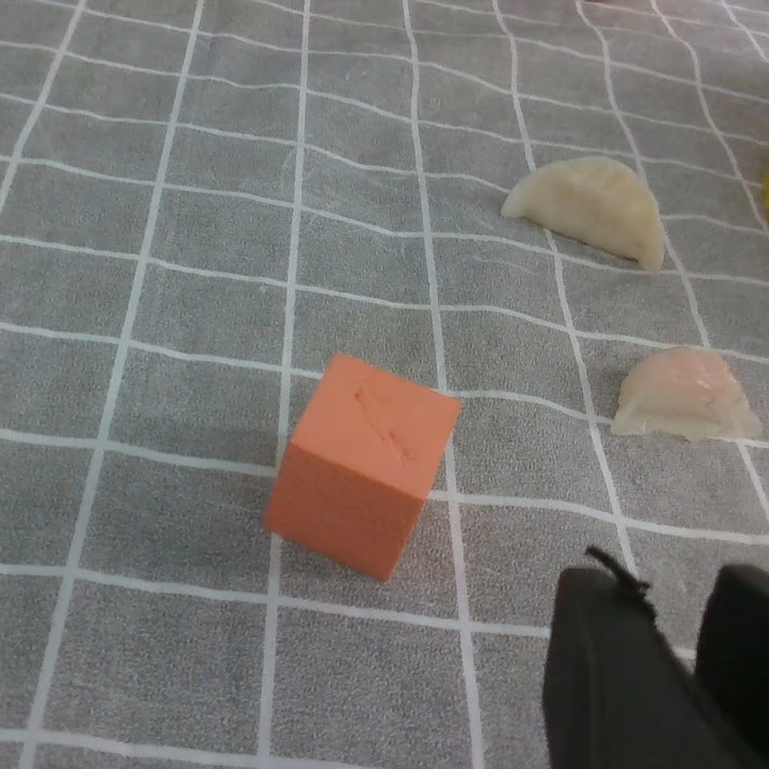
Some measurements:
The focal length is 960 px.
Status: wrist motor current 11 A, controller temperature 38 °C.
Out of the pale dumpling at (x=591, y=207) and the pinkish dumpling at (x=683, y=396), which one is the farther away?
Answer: the pale dumpling
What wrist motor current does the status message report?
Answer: The status message reports a wrist motor current of 11 A.
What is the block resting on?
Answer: The block is resting on a grey cloth with a grid of white lines.
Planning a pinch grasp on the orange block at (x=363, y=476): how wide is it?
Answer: About 34 mm across.
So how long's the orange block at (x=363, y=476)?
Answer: around 48 mm
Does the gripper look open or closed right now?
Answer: The gripper looks open, with a gap between its two dark fingers.
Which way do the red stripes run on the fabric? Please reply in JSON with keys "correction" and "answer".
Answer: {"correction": "The stripes are white, not red.", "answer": "They run in two crossing directions, forming a grid."}
